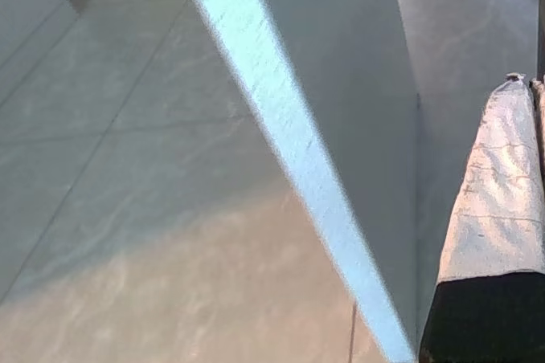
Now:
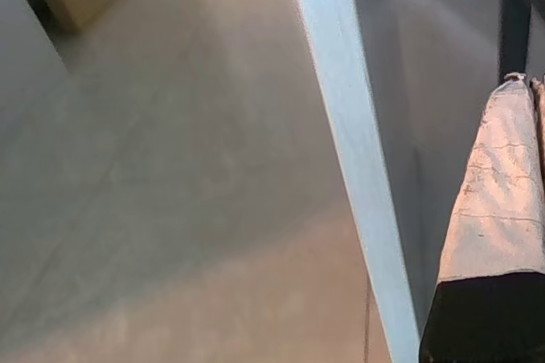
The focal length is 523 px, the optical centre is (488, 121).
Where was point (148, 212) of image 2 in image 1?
[150, 161]
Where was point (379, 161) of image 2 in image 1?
[310, 138]
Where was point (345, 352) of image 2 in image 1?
[333, 309]
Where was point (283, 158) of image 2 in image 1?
hidden
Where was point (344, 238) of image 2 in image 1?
hidden
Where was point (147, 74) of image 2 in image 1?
[155, 17]
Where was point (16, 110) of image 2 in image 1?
[28, 56]
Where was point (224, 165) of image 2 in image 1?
[226, 112]
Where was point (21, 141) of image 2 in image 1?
[34, 87]
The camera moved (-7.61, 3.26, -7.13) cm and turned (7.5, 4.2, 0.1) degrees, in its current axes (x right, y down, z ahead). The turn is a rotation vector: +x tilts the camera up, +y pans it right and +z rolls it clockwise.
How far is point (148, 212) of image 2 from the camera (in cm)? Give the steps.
Match in image 1: (150, 161)
Lens distortion: too large to triangulate
Depth ≈ 111.7 cm
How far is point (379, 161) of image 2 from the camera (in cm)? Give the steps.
Match in image 1: (310, 138)
Lens distortion: small
With the camera's turn undone = (310, 138) rotated by (-7.5, -4.2, -0.1) degrees = (263, 209)
Parallax in x = 263 - 379 = -116 px
Pixels from centre = 263 - 488 = -225 px
Depth = (focal length · move right - pixels from centre · move ahead) / parallax = (523 · (-7.61) - (-225) · (-7.13)) / (-116) = (-3980.03 - 1604.25) / (-116) = -5584.28 / (-116) = 48.1 cm
